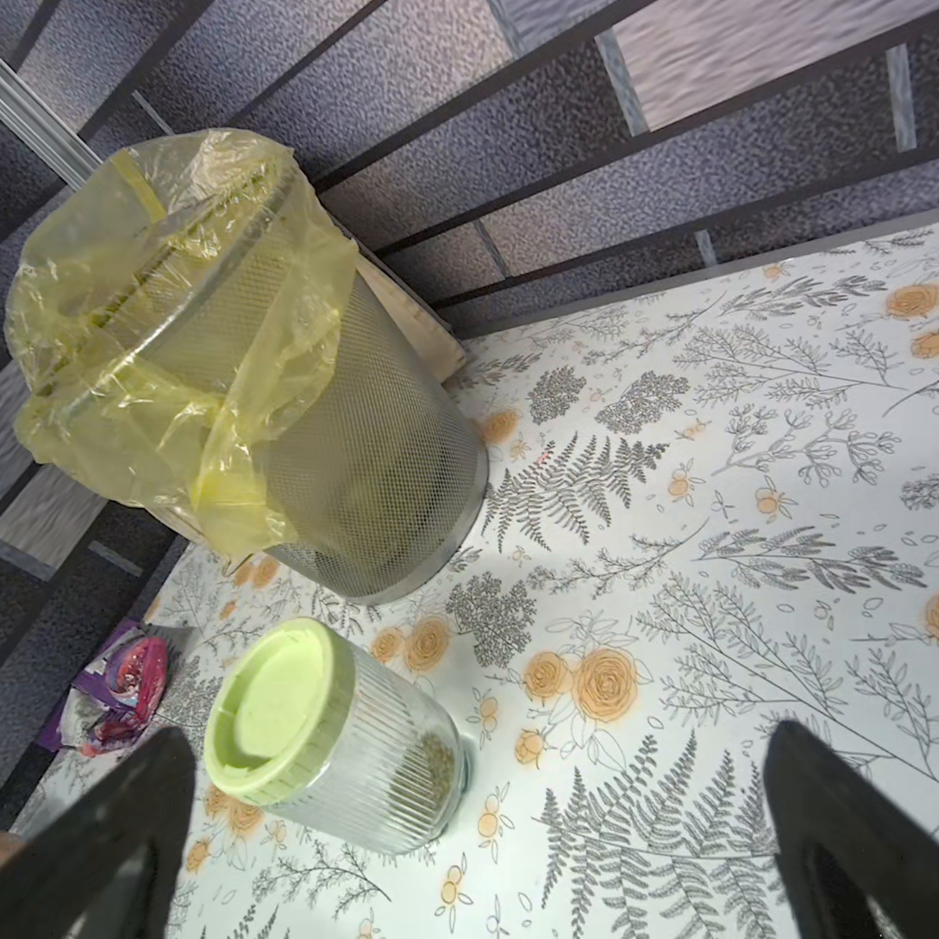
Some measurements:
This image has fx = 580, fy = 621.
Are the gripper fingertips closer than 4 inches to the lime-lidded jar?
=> no
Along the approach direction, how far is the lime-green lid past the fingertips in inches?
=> 5.6
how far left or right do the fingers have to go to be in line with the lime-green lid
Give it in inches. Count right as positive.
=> -3.7
